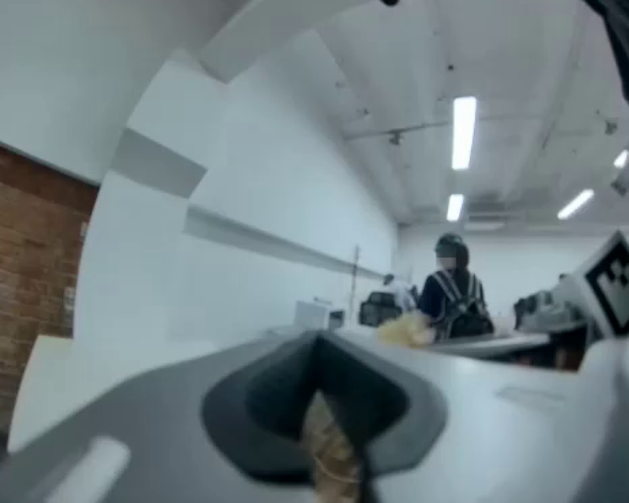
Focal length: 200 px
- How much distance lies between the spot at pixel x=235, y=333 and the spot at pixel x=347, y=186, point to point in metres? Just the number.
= 2.01
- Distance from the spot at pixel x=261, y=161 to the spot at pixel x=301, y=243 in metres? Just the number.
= 0.73
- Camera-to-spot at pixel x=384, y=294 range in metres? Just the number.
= 2.26
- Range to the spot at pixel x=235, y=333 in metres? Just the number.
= 1.33
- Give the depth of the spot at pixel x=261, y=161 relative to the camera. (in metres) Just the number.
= 1.26
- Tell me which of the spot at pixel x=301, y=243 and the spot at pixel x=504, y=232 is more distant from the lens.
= spot at pixel x=504, y=232
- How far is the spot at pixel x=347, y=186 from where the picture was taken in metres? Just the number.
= 2.42
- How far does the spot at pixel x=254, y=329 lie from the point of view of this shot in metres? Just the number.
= 1.47
